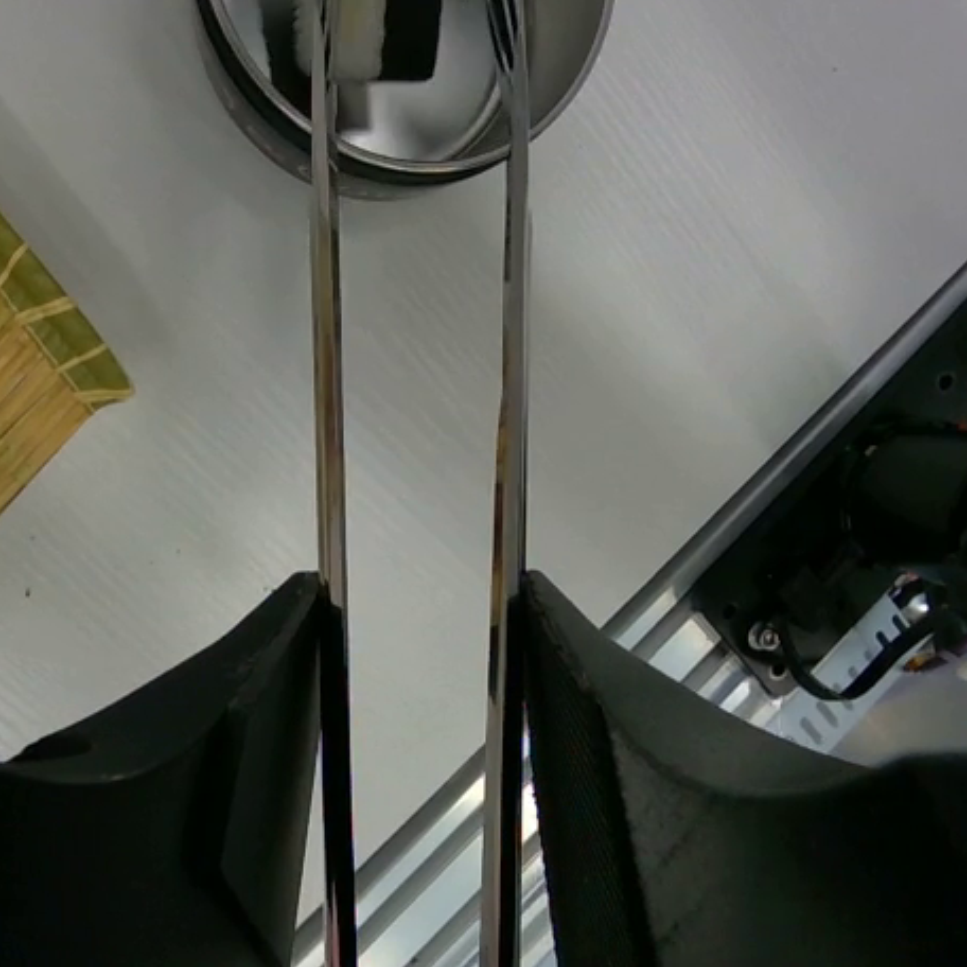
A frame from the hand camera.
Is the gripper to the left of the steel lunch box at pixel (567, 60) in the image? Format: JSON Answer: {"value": true}
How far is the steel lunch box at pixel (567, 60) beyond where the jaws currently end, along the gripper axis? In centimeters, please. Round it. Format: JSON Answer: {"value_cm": 17}
